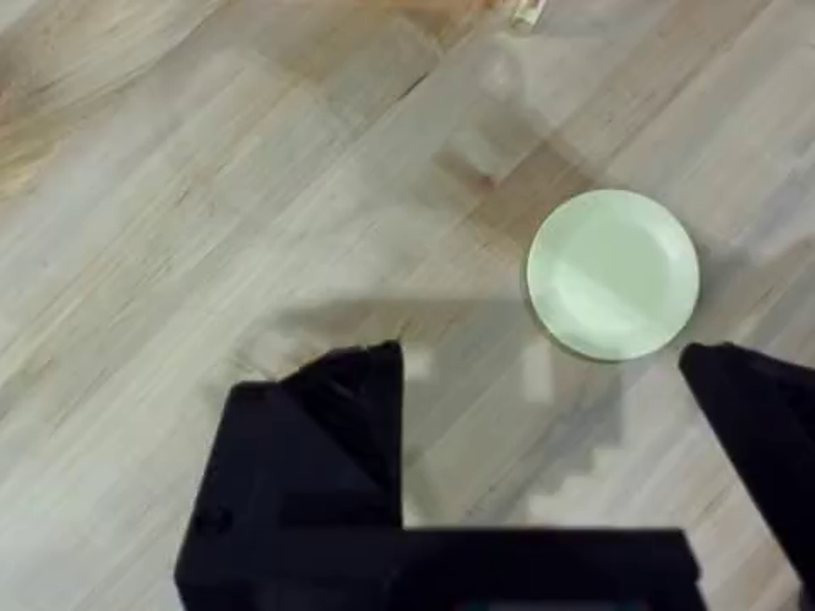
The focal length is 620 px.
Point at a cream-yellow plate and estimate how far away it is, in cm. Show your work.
Position in the image: (612, 275)
Opposite edges: (523, 274), (700, 274)
Size in pixels = 700 − 523 = 177 px
Actual size ≈ 11.7 cm
Depth = focal length × actual size ÷ size in pixels = 620 × 11.7 ÷ 177 = 41.0 cm
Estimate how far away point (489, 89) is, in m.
0.431
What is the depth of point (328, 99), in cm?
42.8
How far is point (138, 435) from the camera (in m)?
0.404
